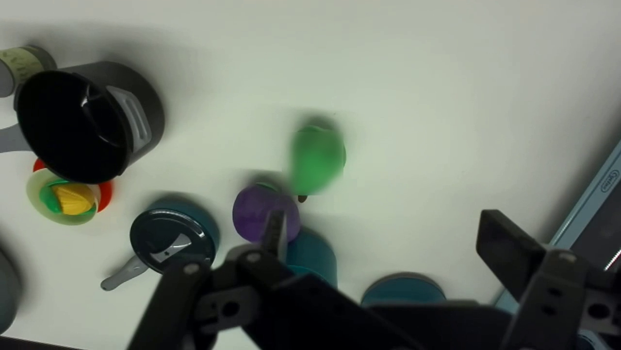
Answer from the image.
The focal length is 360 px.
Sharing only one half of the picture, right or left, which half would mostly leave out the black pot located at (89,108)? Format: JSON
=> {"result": "right"}
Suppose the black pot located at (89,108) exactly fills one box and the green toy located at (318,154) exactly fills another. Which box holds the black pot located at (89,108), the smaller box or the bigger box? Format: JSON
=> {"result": "the bigger box"}
